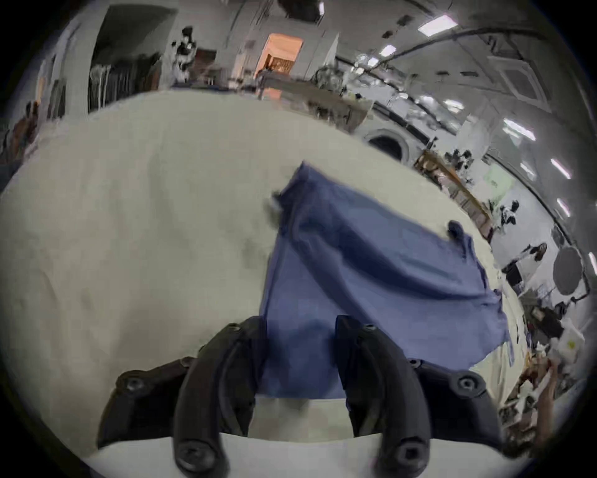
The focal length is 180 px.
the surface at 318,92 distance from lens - 1.05 m
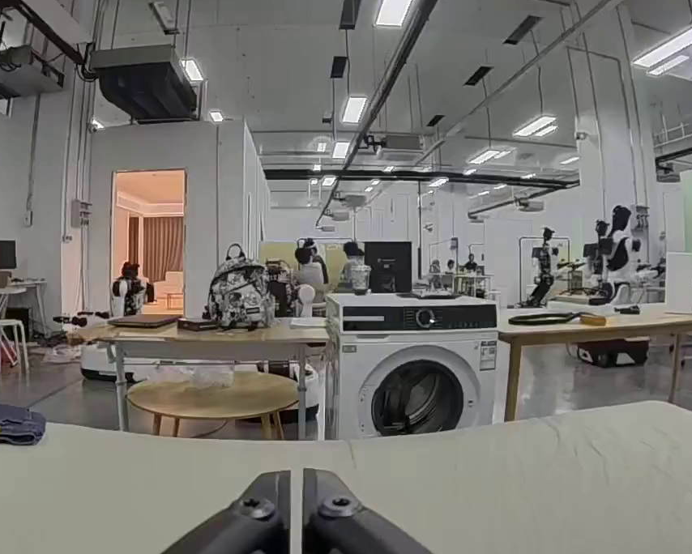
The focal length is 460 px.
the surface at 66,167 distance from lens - 5.35 m
